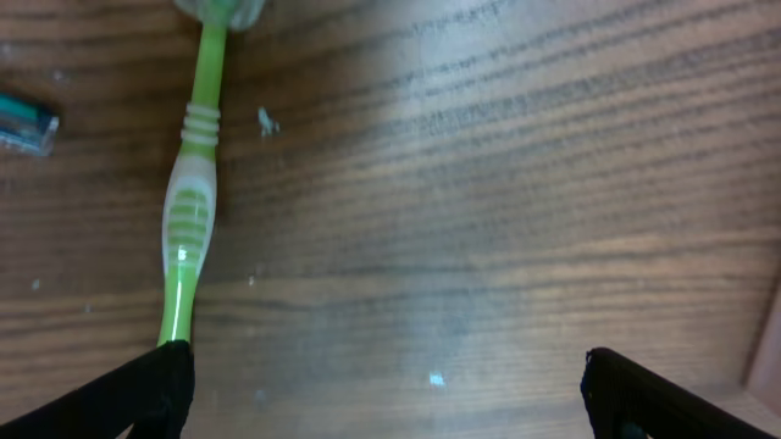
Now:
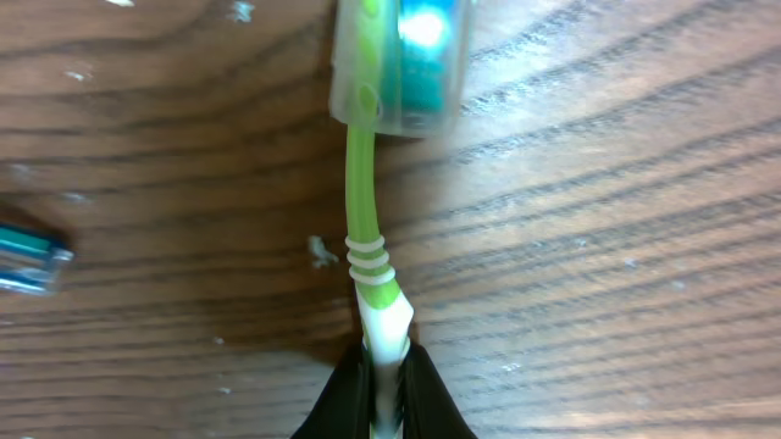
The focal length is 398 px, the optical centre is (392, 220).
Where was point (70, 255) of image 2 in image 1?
[55, 125]
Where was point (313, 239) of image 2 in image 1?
[260, 110]
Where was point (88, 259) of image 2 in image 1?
[71, 129]
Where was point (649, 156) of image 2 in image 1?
[521, 44]
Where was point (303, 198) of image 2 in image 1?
[248, 77]
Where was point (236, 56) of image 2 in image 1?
out of view
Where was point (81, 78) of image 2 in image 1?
out of view
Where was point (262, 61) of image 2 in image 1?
out of view
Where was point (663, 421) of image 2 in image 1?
[538, 261]
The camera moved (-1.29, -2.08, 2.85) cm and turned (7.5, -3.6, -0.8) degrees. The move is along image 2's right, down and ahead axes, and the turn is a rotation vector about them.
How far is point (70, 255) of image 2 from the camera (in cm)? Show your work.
In image 1: (55, 125)
Lens distortion: small
Without the rotation = (55, 125) rotated by (-7.5, 3.6, 0.8) degrees = (103, 178)
Shift in y = 178 - 255 = -77 px
Pixels from centre = 178 - 220 = -42 px
Depth = (focal length * move down - pixels from centre * move ahead) / shift = (398 * (-2.08) - (-42) * 2.85) / (-77) = (-827.84 - (-119.7)) / (-77) = -708.14 / (-77) = 9.2 cm
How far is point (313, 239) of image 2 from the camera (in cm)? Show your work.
In image 1: (260, 110)
Lens distortion: small
Without the rotation = (260, 110) rotated by (-7.5, 3.6, 0.8) degrees = (291, 164)
Shift in y = 164 - 239 = -75 px
Pixels from centre = 164 - 220 = -56 px
Depth = (focal length * move down - pixels from centre * move ahead) / shift = (398 * (-2.08) - (-56) * 2.85) / (-75) = (-827.84 - (-159.6)) / (-75) = -668.24 / (-75) = 8.9 cm
